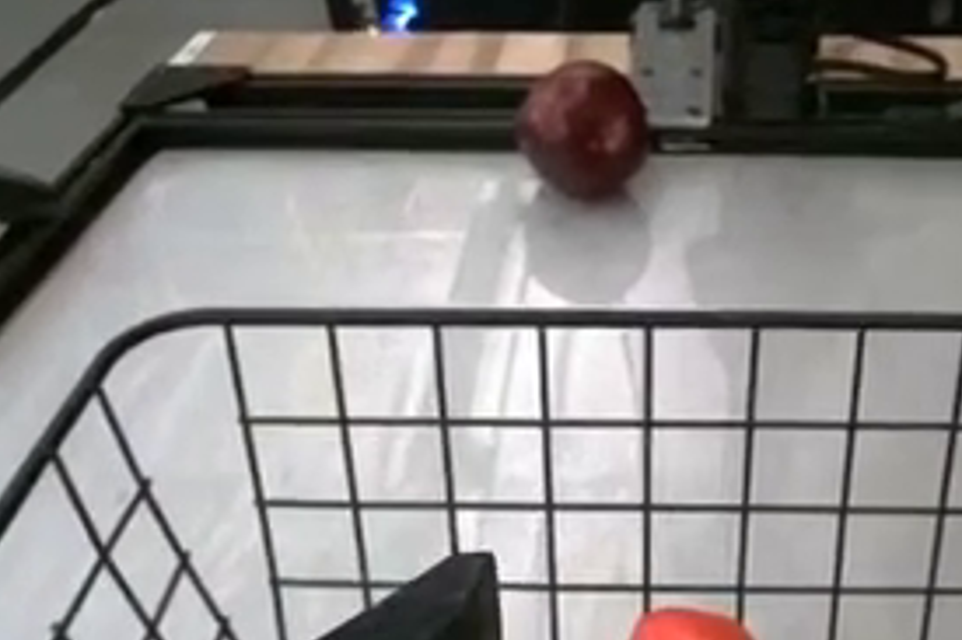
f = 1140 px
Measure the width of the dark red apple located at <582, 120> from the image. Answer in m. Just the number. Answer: 0.064
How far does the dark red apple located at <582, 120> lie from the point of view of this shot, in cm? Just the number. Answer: 56.9
